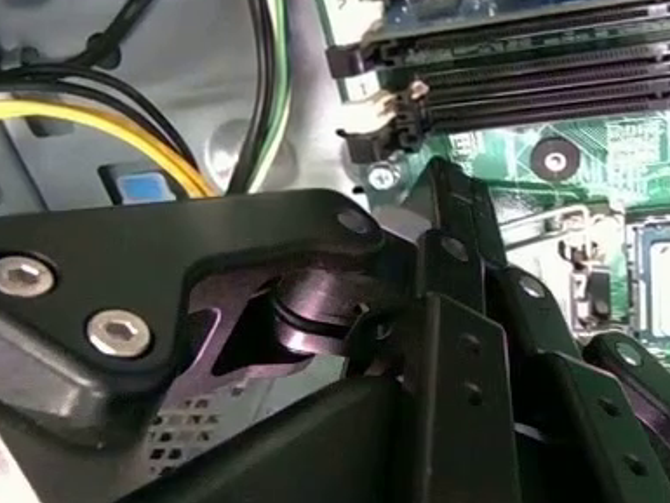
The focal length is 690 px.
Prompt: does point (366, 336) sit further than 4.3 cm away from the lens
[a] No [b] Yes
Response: b

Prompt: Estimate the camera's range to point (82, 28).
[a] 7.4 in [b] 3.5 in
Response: a

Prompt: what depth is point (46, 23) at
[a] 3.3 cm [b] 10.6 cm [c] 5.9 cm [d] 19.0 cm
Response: d

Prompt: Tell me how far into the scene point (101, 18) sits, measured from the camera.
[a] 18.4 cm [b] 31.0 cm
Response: a

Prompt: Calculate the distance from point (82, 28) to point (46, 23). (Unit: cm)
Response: 1.0 cm.

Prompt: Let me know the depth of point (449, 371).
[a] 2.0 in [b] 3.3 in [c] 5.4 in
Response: b

